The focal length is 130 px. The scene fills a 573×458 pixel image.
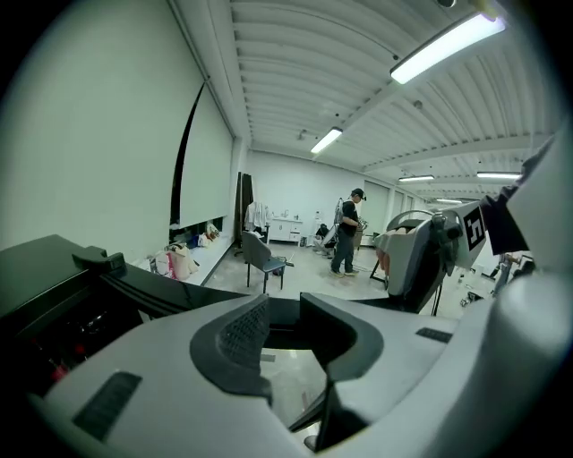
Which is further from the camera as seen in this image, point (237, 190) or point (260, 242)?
point (237, 190)

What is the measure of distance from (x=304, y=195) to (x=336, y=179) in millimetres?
1249

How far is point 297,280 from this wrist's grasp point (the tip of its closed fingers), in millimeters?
2228

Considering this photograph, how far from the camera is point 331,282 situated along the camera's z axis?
86.99 inches

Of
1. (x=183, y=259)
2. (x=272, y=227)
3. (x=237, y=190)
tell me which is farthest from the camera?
(x=272, y=227)

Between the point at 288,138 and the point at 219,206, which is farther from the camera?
the point at 288,138

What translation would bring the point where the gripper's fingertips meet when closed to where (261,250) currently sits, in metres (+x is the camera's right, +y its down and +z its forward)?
(-0.263, 0.185, 1.307)

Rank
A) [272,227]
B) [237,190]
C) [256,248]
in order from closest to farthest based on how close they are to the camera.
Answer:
1. [256,248]
2. [237,190]
3. [272,227]

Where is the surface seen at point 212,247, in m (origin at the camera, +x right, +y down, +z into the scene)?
(-1.202, 0.309, 2.057)

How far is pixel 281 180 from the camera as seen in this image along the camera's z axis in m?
3.943

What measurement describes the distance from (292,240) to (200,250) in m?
2.687

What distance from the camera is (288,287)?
1.938m

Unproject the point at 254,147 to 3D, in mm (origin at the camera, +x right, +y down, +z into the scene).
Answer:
(-904, -2376, 3538)

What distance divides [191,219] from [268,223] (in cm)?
168.2

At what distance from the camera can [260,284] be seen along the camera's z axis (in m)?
1.918

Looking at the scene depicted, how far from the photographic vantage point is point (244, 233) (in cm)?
149.2

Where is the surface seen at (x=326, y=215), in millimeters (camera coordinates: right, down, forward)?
(1337, -447, 4350)

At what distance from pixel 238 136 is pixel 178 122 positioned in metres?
2.043

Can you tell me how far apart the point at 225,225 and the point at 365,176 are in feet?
16.169

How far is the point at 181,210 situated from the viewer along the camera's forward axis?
4.221ft

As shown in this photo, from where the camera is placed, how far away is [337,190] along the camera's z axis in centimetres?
428.5

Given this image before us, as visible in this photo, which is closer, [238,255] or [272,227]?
[238,255]

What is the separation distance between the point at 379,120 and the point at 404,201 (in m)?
4.417

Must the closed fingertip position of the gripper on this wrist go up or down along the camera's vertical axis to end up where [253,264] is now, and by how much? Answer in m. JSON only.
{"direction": "down", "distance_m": 0.382}

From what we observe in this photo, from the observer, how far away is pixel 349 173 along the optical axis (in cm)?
426.8

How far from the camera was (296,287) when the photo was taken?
1.951 m

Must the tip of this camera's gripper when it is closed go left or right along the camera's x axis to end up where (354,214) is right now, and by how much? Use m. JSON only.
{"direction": "right", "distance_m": 1.158}
